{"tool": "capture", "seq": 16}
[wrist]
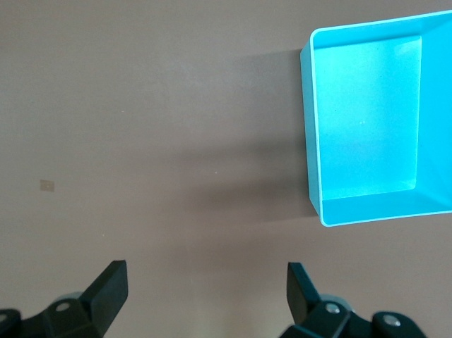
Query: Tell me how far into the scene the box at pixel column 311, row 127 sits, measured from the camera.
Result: About 18.6 inches.
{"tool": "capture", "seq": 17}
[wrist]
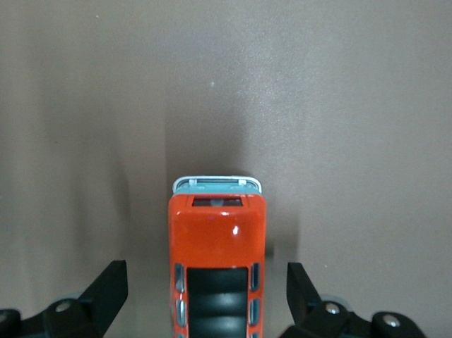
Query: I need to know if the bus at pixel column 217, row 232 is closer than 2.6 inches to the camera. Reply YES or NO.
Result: NO.
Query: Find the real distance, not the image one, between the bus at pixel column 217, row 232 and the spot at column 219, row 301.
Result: About 1.3 inches.
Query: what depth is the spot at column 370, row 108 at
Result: About 6.4 inches.
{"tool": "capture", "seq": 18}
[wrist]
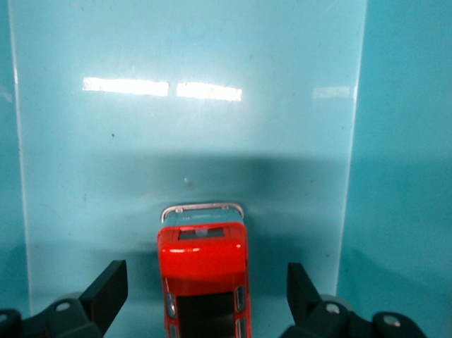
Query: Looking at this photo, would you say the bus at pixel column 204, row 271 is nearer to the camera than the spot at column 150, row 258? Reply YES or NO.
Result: YES.
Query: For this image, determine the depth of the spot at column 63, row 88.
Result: About 6.6 inches.
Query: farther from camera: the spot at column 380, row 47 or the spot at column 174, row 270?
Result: The spot at column 380, row 47.
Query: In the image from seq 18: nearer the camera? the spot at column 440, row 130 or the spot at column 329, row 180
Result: The spot at column 440, row 130.
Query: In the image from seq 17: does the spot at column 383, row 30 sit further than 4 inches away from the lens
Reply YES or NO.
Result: YES.
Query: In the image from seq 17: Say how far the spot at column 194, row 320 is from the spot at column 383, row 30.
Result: About 7.3 inches.
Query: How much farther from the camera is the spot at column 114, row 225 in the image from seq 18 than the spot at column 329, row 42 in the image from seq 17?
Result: 1.1 inches.
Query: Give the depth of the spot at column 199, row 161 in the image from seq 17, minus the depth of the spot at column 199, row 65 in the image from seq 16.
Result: -13.6 inches.
